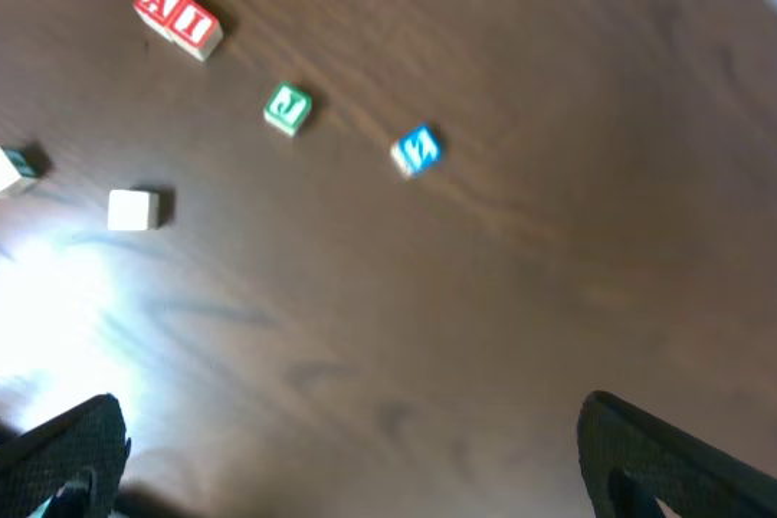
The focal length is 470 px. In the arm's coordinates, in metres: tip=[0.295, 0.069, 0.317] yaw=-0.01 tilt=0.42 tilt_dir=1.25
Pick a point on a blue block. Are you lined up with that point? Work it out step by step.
Blue block: at (416, 150)
Going straight down, the gripper lands at: (296, 285)
Gap right in the picture ≈ 0.101 m
Gap up in the picture ≈ 0.118 m
Picture right, in the arm's axes = (cos(yaw), sin(yaw)) = (cos(-0.01), sin(-0.01)) = (1.000, -0.010)
Picture up, in the arm's axes = (-sin(yaw), cos(yaw)) = (0.010, 1.000)
Move = gap right × picture right + gap up × picture up = 0.101 × (1.000, -0.010) + 0.118 × (0.010, 1.000) = (0.102, 0.117) m
Goal = tip + move = (0.295, 0.069) + (0.102, 0.117) = (0.397, 0.186) m
Length of the move = √(0.102² + 0.117²) = 0.155 m
Lined up (within 0.02 m)? 0.155 ≥ 0.02, so no
